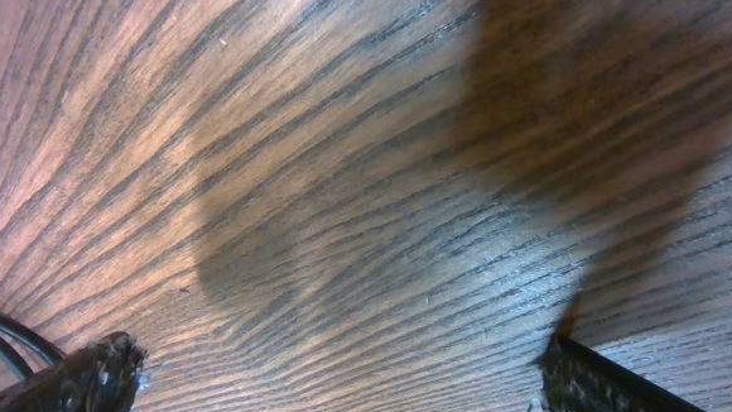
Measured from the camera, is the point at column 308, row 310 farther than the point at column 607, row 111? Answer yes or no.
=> yes
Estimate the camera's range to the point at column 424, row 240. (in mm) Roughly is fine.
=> approximately 89 mm
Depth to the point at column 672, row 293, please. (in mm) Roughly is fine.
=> approximately 80 mm
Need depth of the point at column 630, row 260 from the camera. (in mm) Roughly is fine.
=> approximately 79 mm
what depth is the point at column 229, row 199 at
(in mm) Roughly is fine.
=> approximately 98 mm
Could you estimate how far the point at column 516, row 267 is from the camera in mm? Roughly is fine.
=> approximately 86 mm
